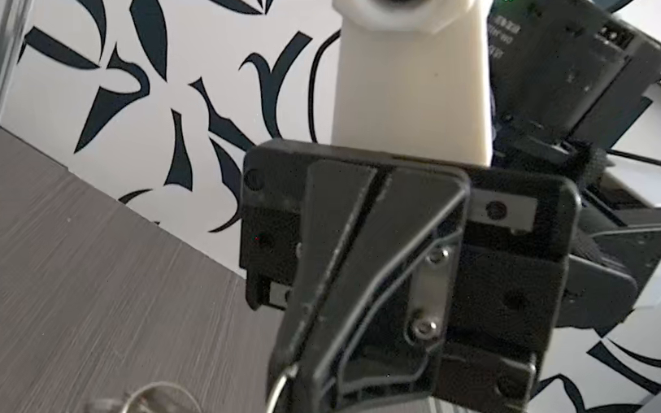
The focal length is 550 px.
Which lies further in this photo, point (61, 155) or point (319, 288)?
point (61, 155)

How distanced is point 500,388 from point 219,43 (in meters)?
0.604

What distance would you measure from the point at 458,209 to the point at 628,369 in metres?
0.827

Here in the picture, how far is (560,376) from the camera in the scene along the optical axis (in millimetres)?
890

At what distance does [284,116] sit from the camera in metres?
0.737

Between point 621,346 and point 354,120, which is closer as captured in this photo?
point 354,120

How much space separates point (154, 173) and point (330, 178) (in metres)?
0.652

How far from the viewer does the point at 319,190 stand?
164mm

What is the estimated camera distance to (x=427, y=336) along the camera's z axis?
0.573 ft

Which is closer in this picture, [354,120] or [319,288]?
[319,288]

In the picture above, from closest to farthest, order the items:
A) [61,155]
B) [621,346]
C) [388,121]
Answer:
[388,121] < [61,155] < [621,346]

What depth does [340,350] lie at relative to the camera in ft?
0.418

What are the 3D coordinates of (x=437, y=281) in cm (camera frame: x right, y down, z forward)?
(2.8, 2.1, 17.3)

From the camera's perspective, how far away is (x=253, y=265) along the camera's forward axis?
20.6 cm

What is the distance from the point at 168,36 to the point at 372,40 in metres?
0.588

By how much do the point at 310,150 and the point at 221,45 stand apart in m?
0.561

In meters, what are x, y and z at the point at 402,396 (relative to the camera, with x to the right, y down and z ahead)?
(0.019, 0.051, 0.169)

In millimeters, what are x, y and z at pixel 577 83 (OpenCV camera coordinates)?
(87, -43, 238)

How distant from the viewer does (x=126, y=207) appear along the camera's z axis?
71.2 centimetres

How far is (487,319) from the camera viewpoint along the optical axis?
7.34 inches

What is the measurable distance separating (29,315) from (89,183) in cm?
33.3

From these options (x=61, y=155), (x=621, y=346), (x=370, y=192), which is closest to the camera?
(x=370, y=192)

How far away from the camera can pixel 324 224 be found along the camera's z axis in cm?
15.2
